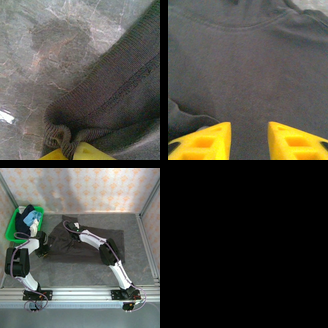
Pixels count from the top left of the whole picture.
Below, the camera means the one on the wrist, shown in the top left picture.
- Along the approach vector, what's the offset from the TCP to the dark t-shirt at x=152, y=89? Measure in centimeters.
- 0.9 centimeters
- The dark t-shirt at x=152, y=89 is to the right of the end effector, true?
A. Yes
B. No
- A.
